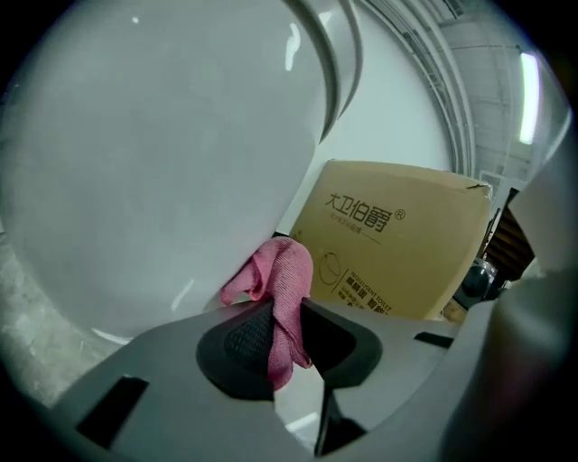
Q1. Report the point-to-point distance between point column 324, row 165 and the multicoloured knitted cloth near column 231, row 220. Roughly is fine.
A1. not found

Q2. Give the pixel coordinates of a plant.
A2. no plant visible

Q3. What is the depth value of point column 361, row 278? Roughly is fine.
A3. 40 cm

